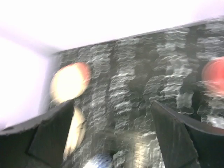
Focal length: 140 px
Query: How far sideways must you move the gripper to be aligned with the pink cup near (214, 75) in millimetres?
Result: 328 mm right
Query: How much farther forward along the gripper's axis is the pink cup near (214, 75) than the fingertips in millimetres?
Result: approximately 222 mm
